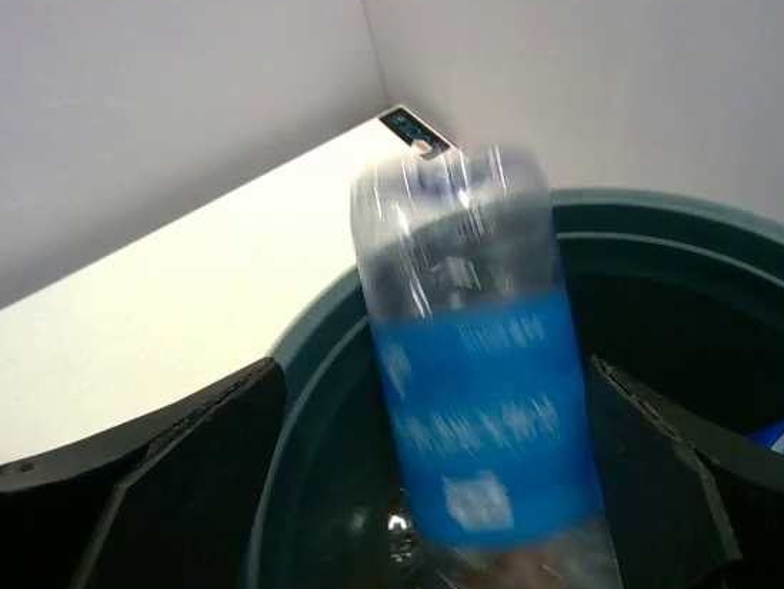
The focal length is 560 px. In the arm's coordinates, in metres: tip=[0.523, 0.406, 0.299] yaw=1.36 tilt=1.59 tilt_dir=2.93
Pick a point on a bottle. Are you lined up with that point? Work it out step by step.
Bottle: pixel (461, 276)
Where the gripper would land, going straight down: (440, 399)
Gap right in the picture ≈ 0.008 m
Gap up in the picture ≈ 0.027 m
Picture right, in the arm's axes = (cos(yaw), sin(yaw)) = (cos(1.36), sin(1.36)) = (0.209, 0.978)
Picture up, in the arm's axes = (-sin(yaw), cos(yaw)) = (-0.978, 0.209)
Move = gap right · picture right + gap up · picture up = 0.008 · (0.209, 0.978) + 0.027 · (-0.978, 0.209) = (-0.025, 0.013) m
Goal = tip + move = (0.523, 0.406) + (-0.025, 0.013) = (0.498, 0.419) m
Length of the move = √((-0.025)² + 0.013²) = 0.028 m
Lined up (within 0.02 m)? 0.028 ≥ 0.02, so no
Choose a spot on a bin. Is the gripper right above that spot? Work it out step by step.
Bin: pixel (719, 305)
Where the gripper would land, going straight down: (440, 399)
Gap right in the picture ≈ 0.101 m
Gap up in the picture ≈ 0.053 m
Picture right, in the arm's axes = (cos(yaw), sin(yaw)) = (cos(1.36), sin(1.36)) = (0.209, 0.978)
Picture up, in the arm's axes = (-sin(yaw), cos(yaw)) = (-0.978, 0.209)
Move = gap right · picture right + gap up · picture up = 0.101 · (0.209, 0.978) + 0.053 · (-0.978, 0.209) = (-0.031, 0.110) m
Goal = tip + move = (0.523, 0.406) + (-0.031, 0.110) = (0.492, 0.516) m
Length of the move = √((-0.031)² + 0.110²) = 0.114 m
Lined up (within 0.02 m)? 0.114 ≥ 0.02, so no
